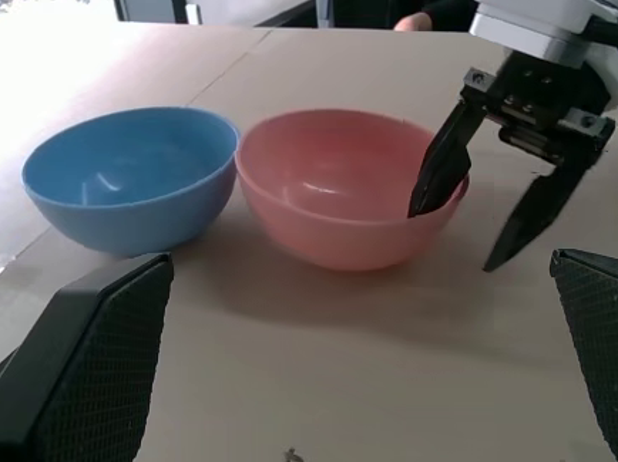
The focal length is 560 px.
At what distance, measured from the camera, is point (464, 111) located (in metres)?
0.29

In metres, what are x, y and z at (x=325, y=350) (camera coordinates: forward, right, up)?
(0.269, 0.008, -0.057)

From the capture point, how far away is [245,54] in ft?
2.07

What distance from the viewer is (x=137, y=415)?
8.4cm

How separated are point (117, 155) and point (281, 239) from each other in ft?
0.47

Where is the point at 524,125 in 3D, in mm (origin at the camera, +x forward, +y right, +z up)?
(279, 108, 53)

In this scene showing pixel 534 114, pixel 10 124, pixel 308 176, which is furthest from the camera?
pixel 10 124

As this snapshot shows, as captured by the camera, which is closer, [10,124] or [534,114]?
[534,114]

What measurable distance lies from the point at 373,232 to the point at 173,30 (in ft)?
1.86

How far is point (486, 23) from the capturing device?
0.819ft

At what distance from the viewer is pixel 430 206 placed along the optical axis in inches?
11.95

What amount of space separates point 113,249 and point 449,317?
18.3 centimetres

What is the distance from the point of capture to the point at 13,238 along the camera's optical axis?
0.37 meters

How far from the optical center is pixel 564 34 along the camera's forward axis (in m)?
0.23

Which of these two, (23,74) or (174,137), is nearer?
(174,137)

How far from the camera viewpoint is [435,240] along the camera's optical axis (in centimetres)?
32.8

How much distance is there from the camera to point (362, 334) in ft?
0.90

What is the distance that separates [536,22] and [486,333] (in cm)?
14.3

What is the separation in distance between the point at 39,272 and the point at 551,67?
303 millimetres

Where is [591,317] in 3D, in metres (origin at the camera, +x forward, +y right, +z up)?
(0.089, 0.045, -0.014)

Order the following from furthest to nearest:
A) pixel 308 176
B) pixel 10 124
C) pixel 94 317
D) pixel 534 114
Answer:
pixel 10 124 → pixel 308 176 → pixel 534 114 → pixel 94 317

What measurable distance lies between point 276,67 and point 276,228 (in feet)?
1.16

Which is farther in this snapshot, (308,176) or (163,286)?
(308,176)
